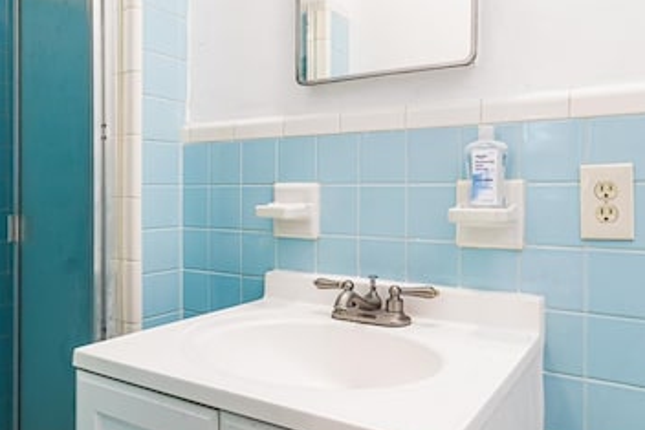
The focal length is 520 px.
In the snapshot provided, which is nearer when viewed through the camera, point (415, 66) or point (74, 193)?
point (415, 66)

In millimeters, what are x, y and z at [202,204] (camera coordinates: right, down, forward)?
(-308, -31, 1379)

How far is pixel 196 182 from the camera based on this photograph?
4.54 ft

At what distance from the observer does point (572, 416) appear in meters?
0.88

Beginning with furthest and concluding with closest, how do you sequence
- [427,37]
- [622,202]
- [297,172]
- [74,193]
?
[74,193] > [297,172] > [427,37] > [622,202]

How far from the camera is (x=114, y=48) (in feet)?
4.30

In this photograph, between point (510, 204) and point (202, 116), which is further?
point (202, 116)

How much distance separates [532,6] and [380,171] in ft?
1.40

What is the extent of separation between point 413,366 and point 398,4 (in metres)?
0.72

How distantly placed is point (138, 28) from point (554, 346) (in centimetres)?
118

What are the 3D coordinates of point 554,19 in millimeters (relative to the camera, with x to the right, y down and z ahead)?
(419, -353, 886)

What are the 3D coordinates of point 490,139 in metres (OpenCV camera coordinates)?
(0.31, -0.14, 0.93)

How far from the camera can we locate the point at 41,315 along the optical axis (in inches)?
62.6

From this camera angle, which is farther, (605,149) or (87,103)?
(87,103)

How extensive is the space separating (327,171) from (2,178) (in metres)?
1.39

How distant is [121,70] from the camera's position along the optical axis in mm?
1312

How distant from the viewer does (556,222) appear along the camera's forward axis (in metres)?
0.88

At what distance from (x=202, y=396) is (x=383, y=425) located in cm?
27

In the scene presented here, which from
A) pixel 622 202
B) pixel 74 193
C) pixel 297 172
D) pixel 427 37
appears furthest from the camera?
pixel 74 193

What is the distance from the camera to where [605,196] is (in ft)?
2.73

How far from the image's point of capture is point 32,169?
5.27 feet

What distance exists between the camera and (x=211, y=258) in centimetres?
137

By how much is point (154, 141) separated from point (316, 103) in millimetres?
445
